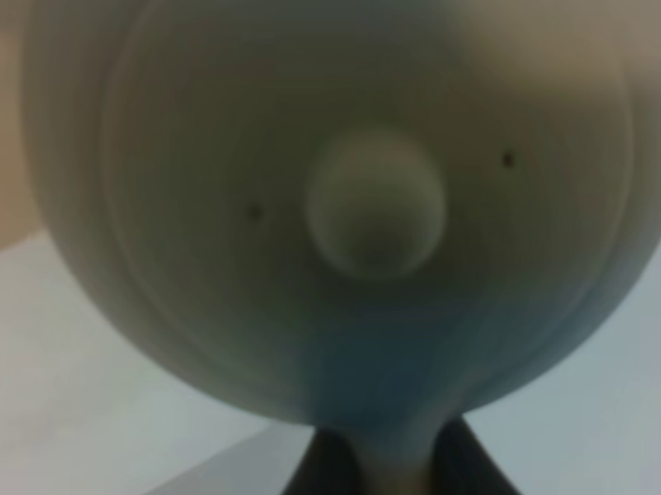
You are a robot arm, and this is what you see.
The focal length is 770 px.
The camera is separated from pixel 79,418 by 39.6 centimetres.
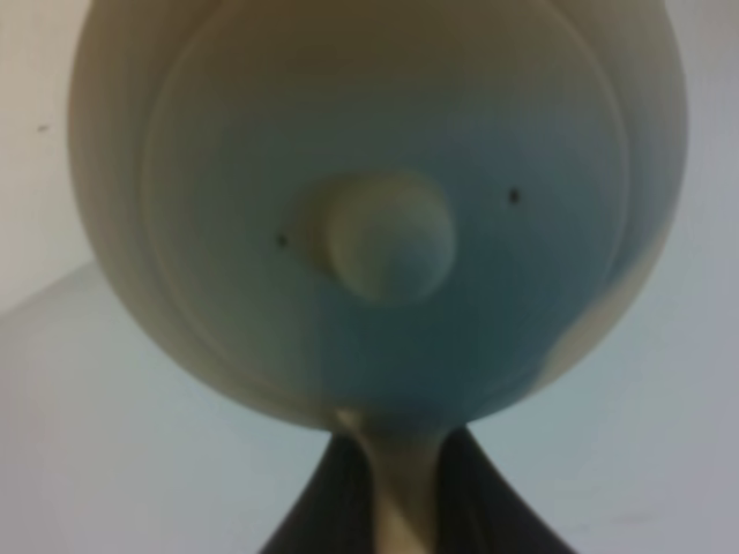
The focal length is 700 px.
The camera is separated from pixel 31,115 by 28.4 centimetres.
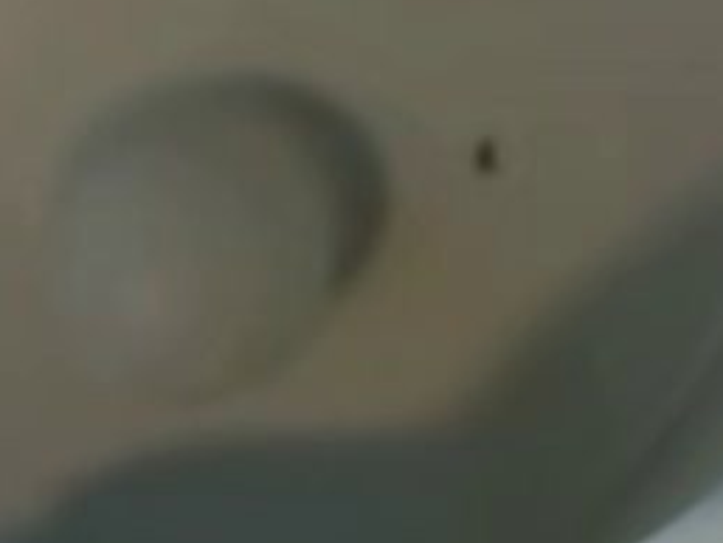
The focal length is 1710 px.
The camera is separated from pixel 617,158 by 9.9 centimetres.
